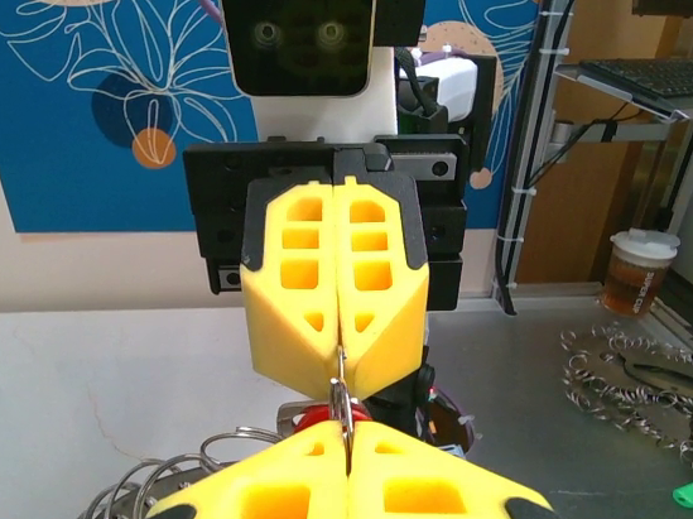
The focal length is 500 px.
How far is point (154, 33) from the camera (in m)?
0.655
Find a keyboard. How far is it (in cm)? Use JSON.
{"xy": [663, 78], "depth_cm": 63.8}
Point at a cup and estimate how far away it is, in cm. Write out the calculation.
Location: (643, 255)
Edges: (630, 316), (647, 231)
Size in the image = √((647 - 630)² + (316 - 231)²) = 87 px
Physical size ≈ 14.5 cm
Depth = focal length × physical size / size in the image = 500 × 14.5 / 87 = 83.3 cm
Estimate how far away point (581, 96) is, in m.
0.733
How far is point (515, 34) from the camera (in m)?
0.692
